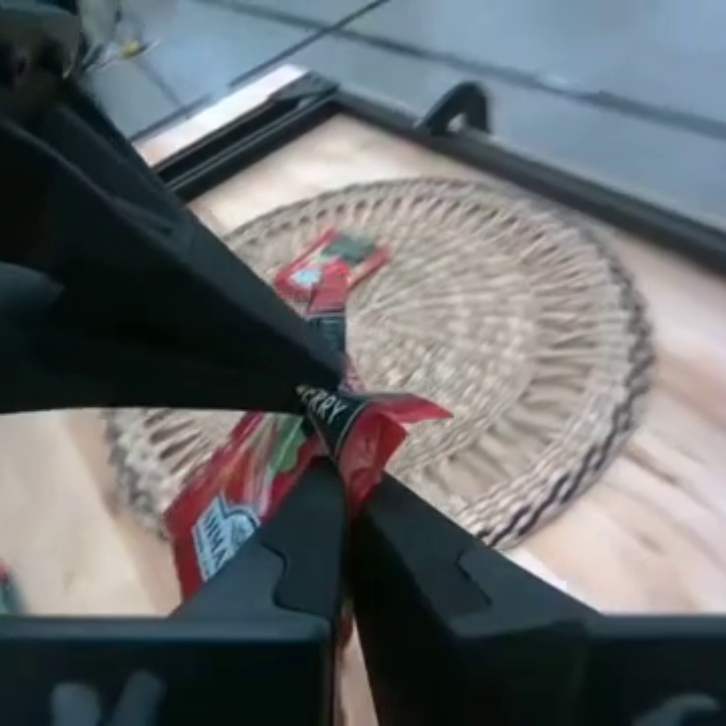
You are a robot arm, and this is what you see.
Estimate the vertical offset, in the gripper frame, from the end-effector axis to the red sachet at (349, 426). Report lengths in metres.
Up 0.012 m
